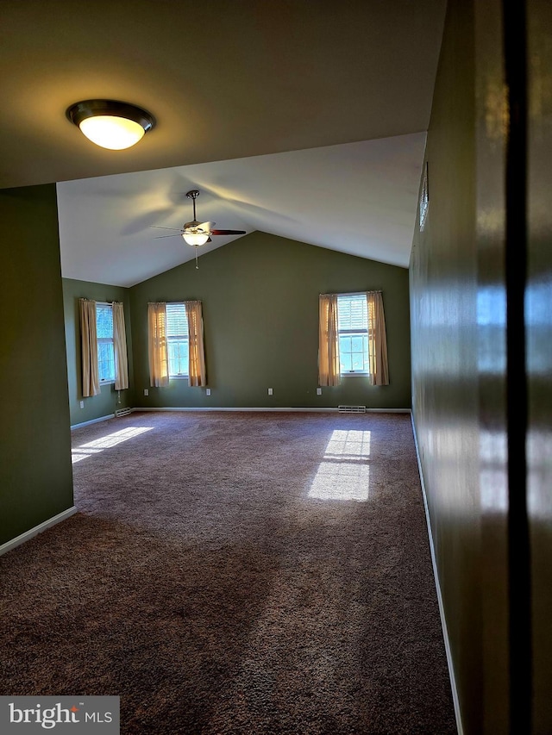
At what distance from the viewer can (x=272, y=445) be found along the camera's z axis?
5.66 m

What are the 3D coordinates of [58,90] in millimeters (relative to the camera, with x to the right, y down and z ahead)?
(-895, -1141, 1873)

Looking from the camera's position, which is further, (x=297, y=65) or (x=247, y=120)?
(x=247, y=120)

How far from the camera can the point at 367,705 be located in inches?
62.6

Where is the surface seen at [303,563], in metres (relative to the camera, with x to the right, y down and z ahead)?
(0.16, 1.13, 2.63)

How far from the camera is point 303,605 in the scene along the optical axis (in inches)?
87.1

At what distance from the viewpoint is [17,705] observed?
1.64 meters

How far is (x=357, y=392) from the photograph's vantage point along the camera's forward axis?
313 inches

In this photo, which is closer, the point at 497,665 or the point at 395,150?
the point at 497,665

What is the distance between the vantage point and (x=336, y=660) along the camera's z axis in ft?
5.97

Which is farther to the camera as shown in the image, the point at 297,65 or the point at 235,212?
the point at 235,212

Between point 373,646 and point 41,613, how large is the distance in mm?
1585

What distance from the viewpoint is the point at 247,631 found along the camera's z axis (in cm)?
203

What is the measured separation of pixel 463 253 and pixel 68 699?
79.8 inches

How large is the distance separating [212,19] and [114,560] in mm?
2740

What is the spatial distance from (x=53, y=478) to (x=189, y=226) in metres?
3.23

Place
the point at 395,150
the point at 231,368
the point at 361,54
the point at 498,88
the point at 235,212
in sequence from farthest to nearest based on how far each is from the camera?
1. the point at 231,368
2. the point at 235,212
3. the point at 395,150
4. the point at 361,54
5. the point at 498,88

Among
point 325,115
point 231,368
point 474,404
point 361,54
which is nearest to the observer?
point 474,404

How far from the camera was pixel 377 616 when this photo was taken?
2.11 meters

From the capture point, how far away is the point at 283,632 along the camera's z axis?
6.60ft

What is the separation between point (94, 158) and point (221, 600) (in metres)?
2.49

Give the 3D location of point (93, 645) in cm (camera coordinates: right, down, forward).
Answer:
(-79, 120, 196)

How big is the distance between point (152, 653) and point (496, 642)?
1.56 m
